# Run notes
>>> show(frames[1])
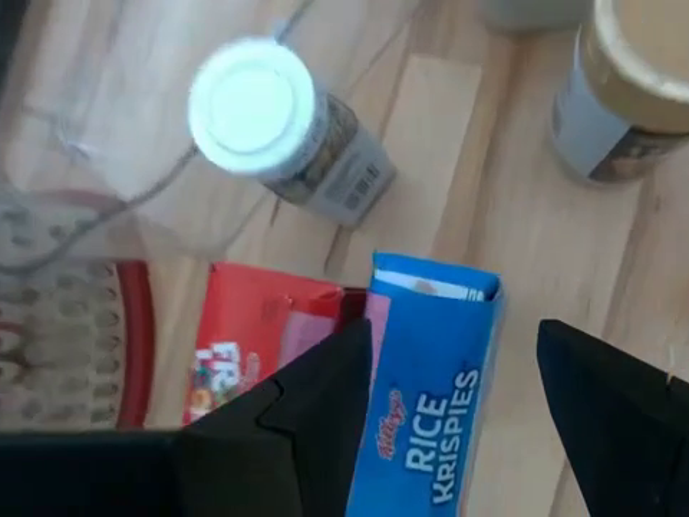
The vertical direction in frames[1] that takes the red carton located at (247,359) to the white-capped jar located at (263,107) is up.
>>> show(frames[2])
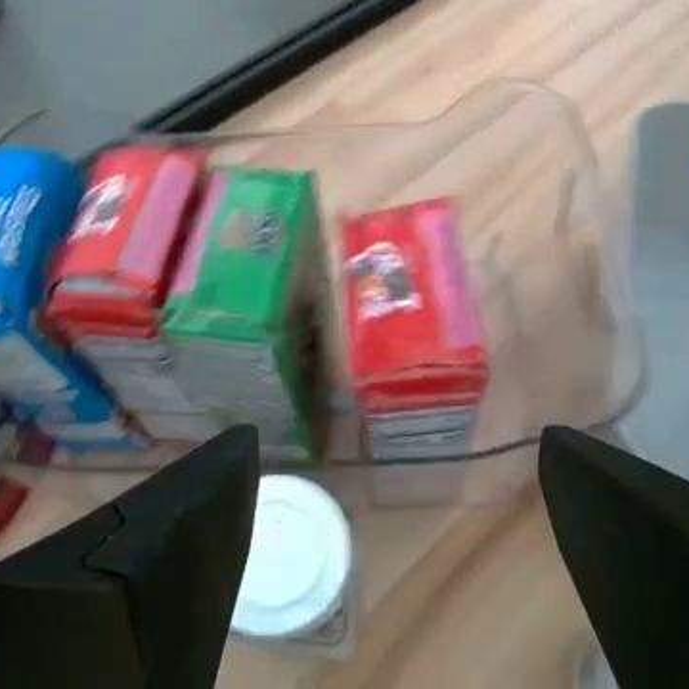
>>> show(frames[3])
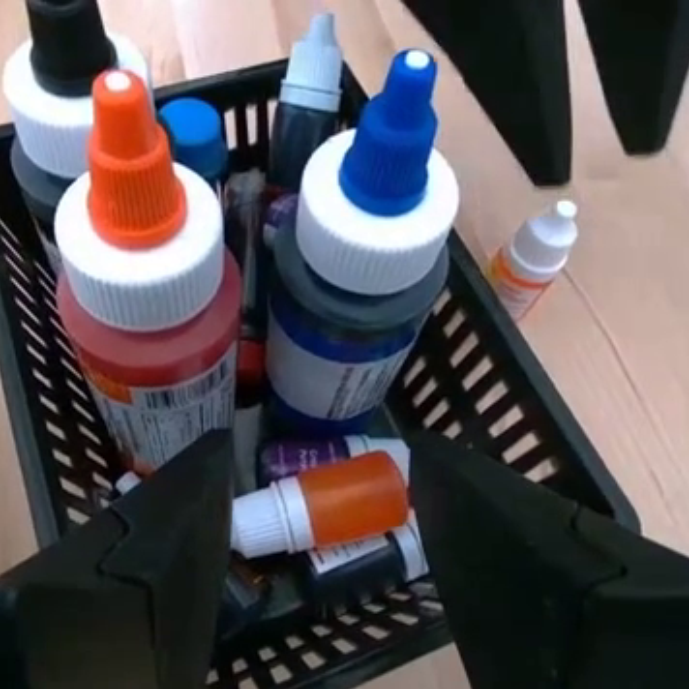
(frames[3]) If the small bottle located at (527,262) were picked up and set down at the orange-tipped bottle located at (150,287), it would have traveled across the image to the left.
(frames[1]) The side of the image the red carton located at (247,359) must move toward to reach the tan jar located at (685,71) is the right.
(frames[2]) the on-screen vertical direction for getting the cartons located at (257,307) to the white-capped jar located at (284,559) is down
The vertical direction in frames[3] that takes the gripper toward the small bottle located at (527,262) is up.
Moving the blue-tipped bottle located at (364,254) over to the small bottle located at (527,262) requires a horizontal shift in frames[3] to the right.
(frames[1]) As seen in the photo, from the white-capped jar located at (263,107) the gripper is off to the right.
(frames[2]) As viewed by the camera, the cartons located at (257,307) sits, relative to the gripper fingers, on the left.
